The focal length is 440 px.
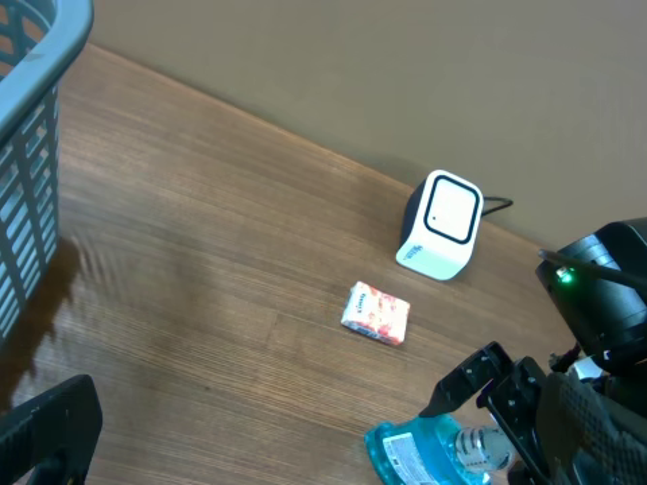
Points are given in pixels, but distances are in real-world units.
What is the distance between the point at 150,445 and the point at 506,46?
1.856 feet

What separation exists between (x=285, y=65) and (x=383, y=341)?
38.1 centimetres

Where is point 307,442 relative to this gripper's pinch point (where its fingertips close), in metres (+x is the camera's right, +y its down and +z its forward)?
(-0.015, 0.172, 0.352)

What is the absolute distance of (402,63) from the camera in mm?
548

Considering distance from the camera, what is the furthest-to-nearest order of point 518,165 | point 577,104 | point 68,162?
point 518,165
point 577,104
point 68,162

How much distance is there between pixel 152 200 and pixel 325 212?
0.730 feet

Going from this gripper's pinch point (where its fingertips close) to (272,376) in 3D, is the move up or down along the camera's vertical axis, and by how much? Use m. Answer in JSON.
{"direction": "down", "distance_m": 0.110}

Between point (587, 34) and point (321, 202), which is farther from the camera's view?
point (321, 202)

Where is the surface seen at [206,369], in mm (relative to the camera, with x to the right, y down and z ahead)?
(-120, 131, 447)

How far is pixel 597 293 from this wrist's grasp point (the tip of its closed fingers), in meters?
0.203

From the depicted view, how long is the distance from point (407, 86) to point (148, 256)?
38.5 cm

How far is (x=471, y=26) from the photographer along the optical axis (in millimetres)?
495

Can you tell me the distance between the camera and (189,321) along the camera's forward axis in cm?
46.5

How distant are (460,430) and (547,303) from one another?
39.4 cm

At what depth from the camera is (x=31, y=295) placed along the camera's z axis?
0.393 m

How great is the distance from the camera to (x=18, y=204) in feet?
0.936

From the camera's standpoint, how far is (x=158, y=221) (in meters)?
0.508

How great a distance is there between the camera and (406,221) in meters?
0.618

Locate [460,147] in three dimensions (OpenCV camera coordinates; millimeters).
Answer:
(197, -136, 628)

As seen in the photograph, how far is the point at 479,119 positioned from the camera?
58.5 centimetres

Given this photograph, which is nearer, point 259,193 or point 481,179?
point 259,193

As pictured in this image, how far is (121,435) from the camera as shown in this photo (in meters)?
0.393

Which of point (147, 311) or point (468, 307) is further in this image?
point (468, 307)

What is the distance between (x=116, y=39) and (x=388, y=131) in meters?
0.401

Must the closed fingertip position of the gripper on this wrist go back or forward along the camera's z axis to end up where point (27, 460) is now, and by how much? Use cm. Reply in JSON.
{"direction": "back", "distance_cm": 2.2}

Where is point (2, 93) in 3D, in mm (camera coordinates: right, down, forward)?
(-151, -70, 203)

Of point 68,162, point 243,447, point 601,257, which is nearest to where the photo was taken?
point 601,257
